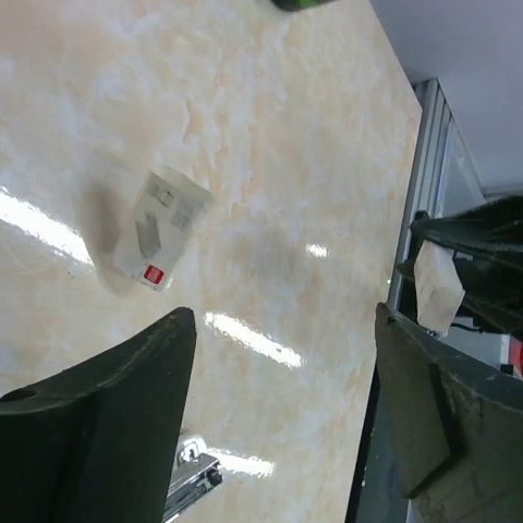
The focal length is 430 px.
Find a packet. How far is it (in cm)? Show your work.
Pixel: (160, 228)
Opposite edges: (133, 213), (188, 242)
Size in the image = sqrt((188 - 133)^2 + (242 - 213)^2) = 62 px
Real size ≈ 2.9 cm
Distance = focal length * real size / size in the image = 430 * 2.9 / 62 = 20.1 cm
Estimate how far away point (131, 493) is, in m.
0.09
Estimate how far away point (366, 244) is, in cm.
43.8
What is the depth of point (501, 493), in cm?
6.2
